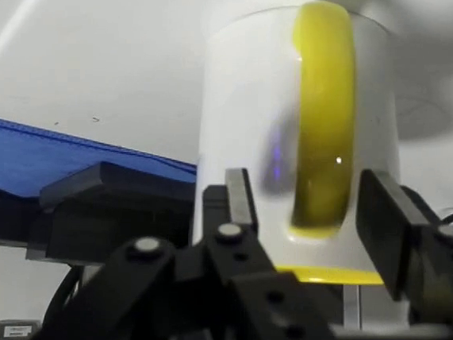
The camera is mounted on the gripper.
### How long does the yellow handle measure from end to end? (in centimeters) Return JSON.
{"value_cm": 7.6}

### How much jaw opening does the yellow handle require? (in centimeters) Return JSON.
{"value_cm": 1.7}

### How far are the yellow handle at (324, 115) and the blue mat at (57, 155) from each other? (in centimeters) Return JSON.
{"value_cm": 31.4}

